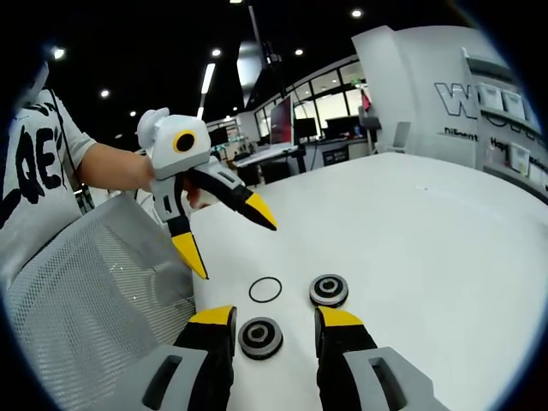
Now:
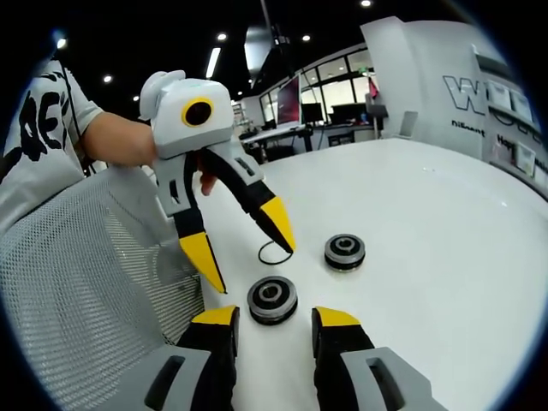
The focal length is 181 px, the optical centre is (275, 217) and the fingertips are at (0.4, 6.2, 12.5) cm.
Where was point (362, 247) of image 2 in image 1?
[345, 285]
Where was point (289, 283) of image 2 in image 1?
[274, 324]
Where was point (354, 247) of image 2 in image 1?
[337, 287]
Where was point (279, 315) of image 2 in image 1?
[268, 351]
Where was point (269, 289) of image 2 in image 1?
[257, 331]
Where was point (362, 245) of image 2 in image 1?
[345, 284]
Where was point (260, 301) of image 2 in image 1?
[249, 341]
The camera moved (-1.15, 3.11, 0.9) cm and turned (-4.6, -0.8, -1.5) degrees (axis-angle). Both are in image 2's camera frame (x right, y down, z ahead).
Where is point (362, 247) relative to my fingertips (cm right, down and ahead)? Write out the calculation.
Match in image 1: (345, 285)
Lens distortion: too large to triangulate
Depth ≈ 16.4 cm
Right of the camera ≈ 8.6 cm
Down from the camera ≈ 2.9 cm
From the fingertips = (right, down, depth) - fingertips = (8.6, 2.9, 16.4) - (0.4, 6.2, 12.5) = (8.2, -3.3, 3.9) cm
If I closed now, would that point be between the fingertips? no
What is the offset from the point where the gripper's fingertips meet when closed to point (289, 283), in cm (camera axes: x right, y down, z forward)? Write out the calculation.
Match in image 1: (274, 324)
Lens distortion: too large to triangulate
Depth ≈ 14.6 cm
Right of the camera ≈ 1.2 cm
Down from the camera ≈ 5.6 cm
From the fingertips = (right, down, depth) - fingertips = (1.2, 5.6, 14.6) - (0.4, 6.2, 12.5) = (0.8, -0.6, 2.1) cm
If I closed now, would that point be between the fingertips? no
